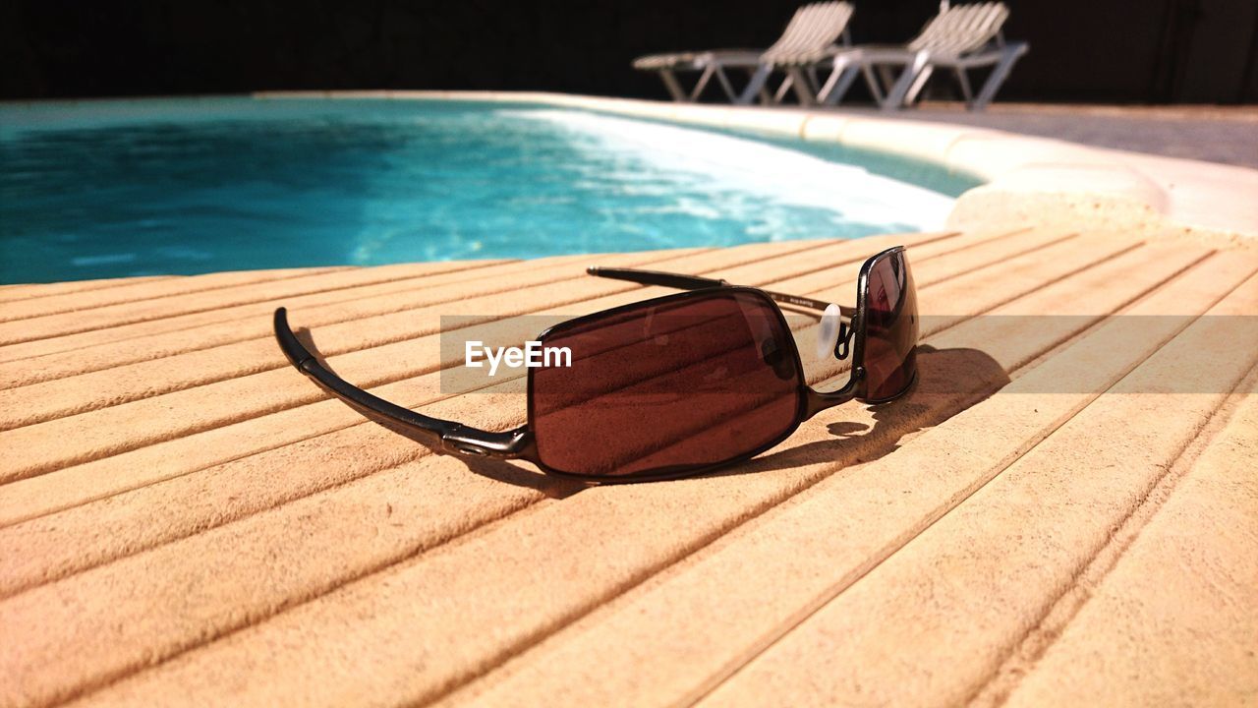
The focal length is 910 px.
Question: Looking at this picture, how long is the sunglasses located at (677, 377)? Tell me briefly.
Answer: Best guess, 157 mm.

